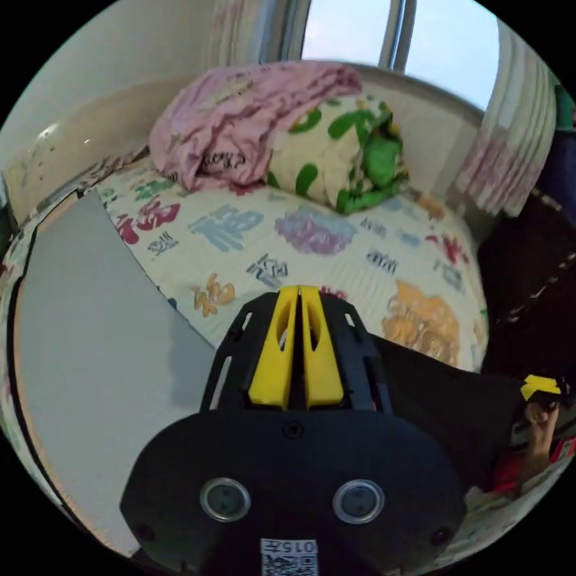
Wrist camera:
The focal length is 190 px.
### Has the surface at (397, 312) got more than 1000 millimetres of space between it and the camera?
no

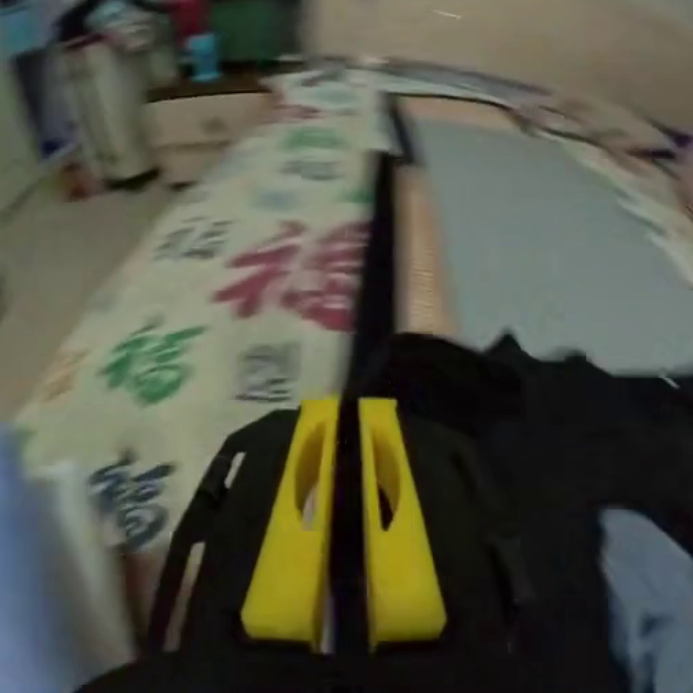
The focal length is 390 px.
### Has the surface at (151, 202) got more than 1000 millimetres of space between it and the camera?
yes

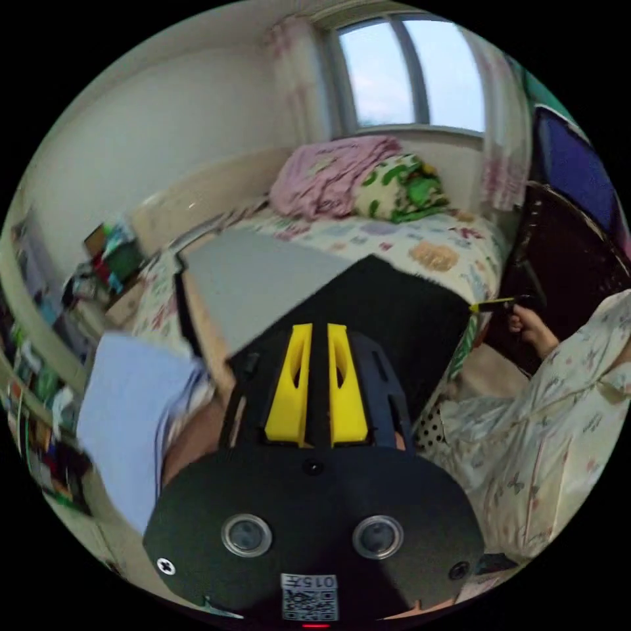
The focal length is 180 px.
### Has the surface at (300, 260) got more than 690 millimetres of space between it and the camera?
yes

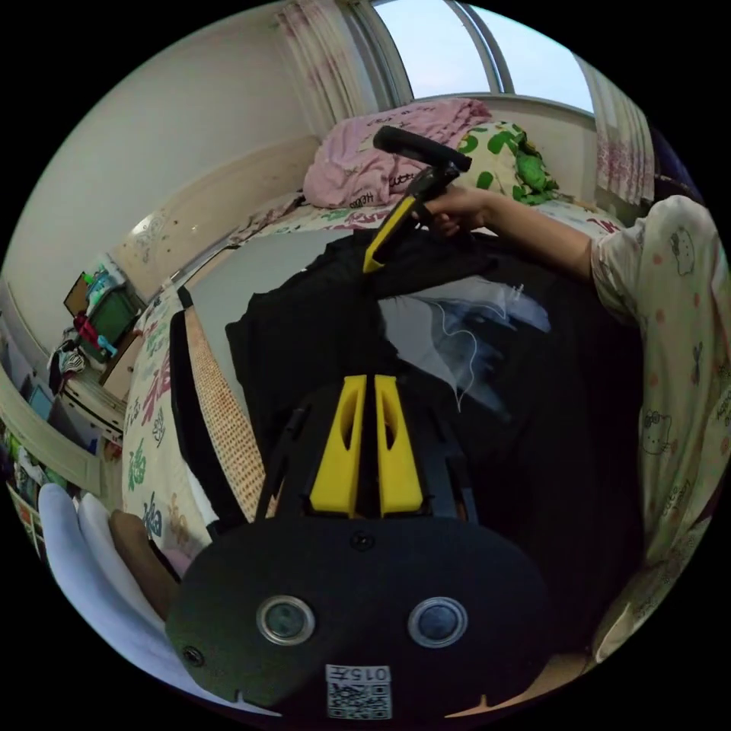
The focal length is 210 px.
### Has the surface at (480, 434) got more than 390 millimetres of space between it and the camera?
no

